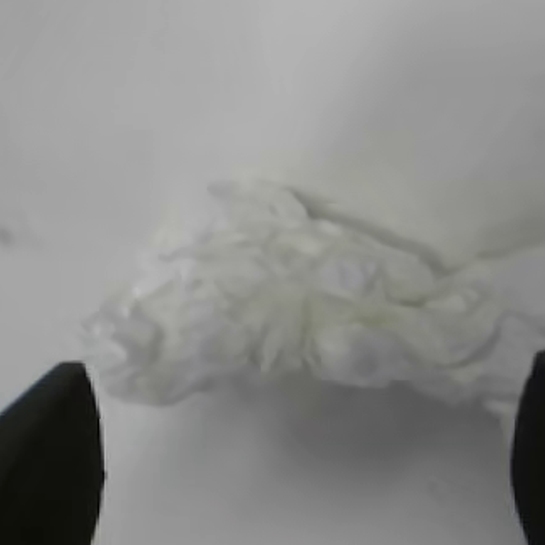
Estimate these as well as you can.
Question: What left-right and up-down translation of the end effector aligns it with the white waste paper wad, leaving depth alone?
Answer: The alignment correction needed for the white waste paper wad in the end effector's frame is 0.7 cm left and 0.1 cm up.

Question: What's the remaining forward stroke to the white waste paper wad?
Answer: Along the tool axis, the white waste paper wad sits beyond the tool tip by 4.2 cm.

